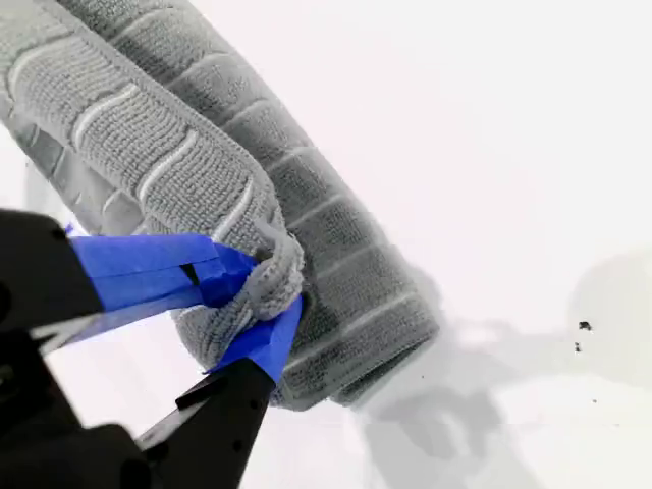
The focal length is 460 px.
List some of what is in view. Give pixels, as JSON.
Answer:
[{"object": "towel", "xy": [154, 133]}]

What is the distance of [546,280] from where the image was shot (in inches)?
6.81

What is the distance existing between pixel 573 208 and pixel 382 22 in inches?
3.88

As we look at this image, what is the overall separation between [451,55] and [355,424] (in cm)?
17.3

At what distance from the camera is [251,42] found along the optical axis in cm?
21.3

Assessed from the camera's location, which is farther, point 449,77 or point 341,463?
point 341,463

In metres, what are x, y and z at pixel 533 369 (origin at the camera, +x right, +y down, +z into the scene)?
(0.081, 0.050, 0.183)

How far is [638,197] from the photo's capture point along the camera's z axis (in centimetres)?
15.2

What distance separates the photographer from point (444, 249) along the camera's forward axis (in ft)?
0.618

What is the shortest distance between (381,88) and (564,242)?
0.091 meters

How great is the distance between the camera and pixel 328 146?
0.666ft

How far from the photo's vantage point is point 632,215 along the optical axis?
0.507ft

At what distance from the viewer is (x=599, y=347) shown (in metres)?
0.170

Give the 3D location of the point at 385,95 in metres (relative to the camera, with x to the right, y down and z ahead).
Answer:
(0.022, -0.059, 0.184)

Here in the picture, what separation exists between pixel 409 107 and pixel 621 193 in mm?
80

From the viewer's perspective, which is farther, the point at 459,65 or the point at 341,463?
the point at 341,463

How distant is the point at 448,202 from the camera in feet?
0.600
